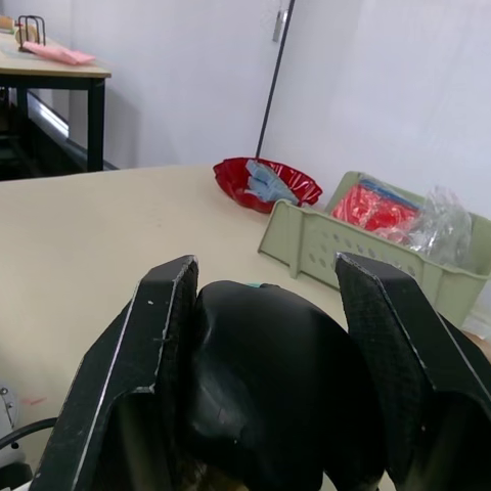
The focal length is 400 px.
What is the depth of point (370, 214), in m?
0.672
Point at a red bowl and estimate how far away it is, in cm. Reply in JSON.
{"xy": [235, 182], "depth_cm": 85.4}
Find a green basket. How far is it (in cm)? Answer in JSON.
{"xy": [381, 240], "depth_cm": 51.8}
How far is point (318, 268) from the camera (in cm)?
58.2
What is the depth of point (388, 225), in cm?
64.3
